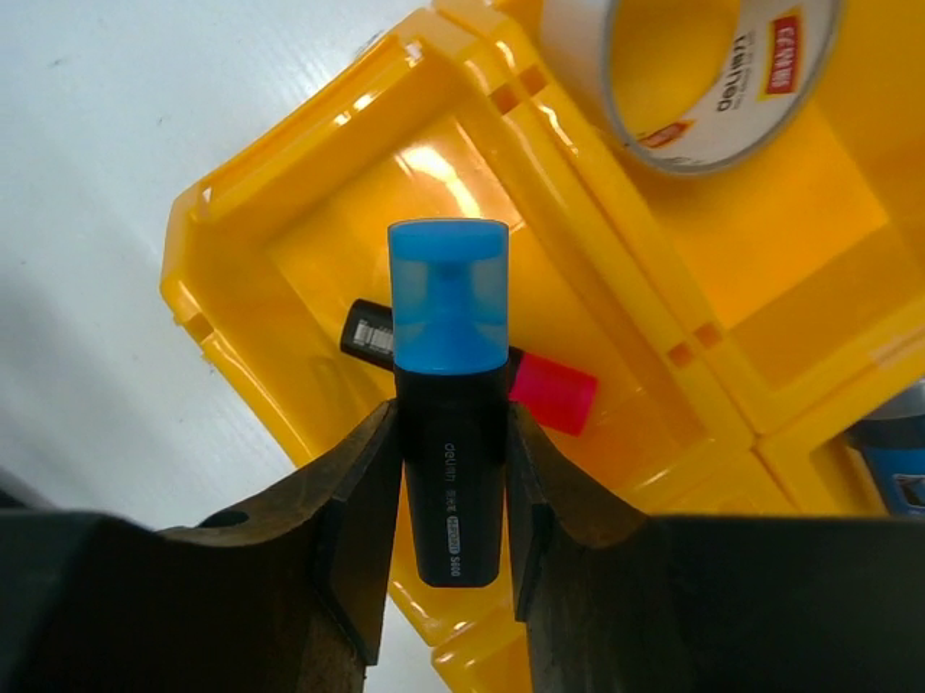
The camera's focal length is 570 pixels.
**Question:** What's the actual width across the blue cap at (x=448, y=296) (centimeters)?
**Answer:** 2.5 centimeters

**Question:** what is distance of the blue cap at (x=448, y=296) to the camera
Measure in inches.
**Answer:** 4.7 inches

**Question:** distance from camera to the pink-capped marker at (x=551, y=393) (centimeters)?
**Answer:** 22.4 centimeters

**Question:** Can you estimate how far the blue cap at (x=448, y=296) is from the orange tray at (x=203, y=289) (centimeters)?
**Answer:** 9.4 centimeters

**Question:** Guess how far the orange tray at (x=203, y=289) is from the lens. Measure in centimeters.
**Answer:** 17.2 centimeters

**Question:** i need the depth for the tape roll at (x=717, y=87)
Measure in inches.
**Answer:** 8.7 inches

